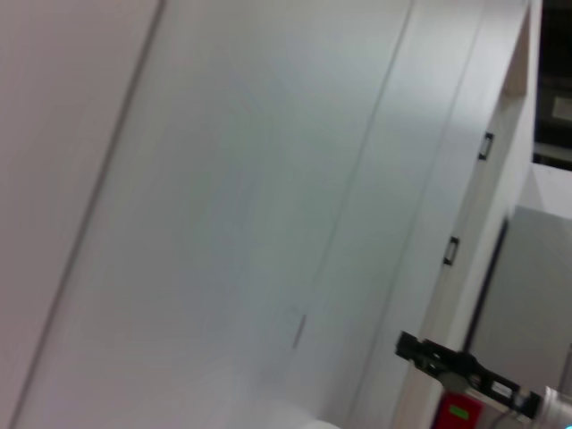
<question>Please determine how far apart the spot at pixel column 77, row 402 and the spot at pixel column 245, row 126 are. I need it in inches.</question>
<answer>8 in</answer>
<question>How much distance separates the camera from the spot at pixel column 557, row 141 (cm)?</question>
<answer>318 cm</answer>
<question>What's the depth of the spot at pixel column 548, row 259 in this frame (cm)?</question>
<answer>203 cm</answer>
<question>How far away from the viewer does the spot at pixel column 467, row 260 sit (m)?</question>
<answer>1.46 m</answer>
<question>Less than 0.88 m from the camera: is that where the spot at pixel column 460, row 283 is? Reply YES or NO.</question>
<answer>NO</answer>
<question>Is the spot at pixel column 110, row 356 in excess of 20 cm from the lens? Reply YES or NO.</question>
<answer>YES</answer>
